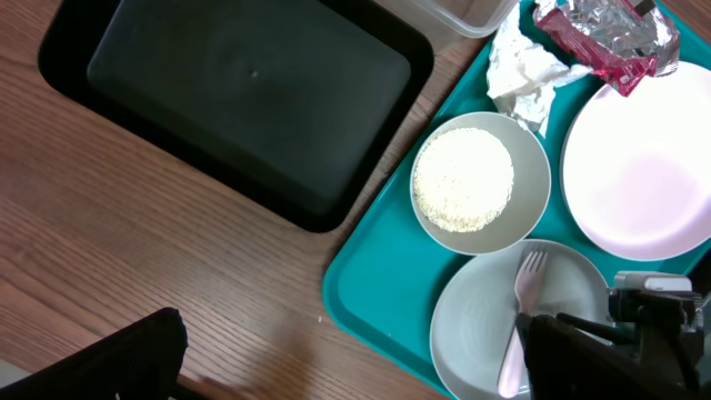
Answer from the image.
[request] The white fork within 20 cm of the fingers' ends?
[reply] no
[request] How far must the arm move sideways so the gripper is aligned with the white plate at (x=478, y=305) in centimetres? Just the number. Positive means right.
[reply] 12.2
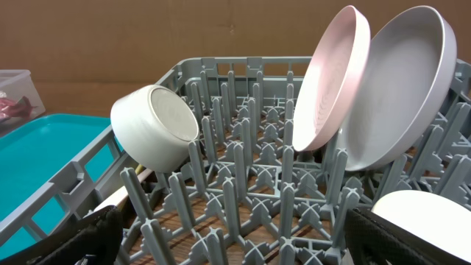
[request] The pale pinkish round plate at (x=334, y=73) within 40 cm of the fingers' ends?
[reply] yes
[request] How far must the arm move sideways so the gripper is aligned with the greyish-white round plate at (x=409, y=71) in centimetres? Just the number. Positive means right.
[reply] 18.3
